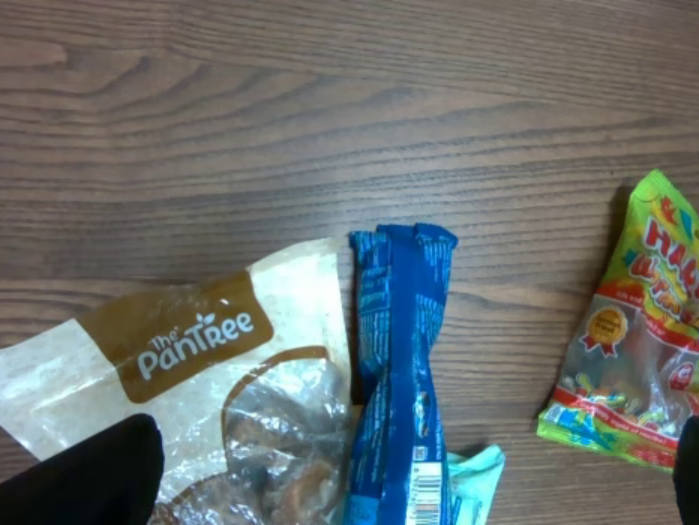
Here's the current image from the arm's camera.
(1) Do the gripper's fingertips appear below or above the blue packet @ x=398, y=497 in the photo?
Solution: The gripper's fingertips appear above the blue packet @ x=398, y=497 in the photo.
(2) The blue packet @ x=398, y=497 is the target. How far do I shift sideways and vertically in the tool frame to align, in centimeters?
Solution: It's 0.5 cm left and 10.9 cm down.
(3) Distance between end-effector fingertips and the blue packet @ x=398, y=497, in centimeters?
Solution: I estimate 13.3 cm.
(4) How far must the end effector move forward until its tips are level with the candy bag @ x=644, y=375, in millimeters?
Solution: About 163 mm.
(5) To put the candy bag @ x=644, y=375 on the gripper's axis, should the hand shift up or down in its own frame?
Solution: It's down.
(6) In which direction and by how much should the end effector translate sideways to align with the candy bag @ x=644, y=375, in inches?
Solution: 5.5 in right.
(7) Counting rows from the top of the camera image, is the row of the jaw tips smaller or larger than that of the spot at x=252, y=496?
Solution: The row number is smaller for the jaw tips.
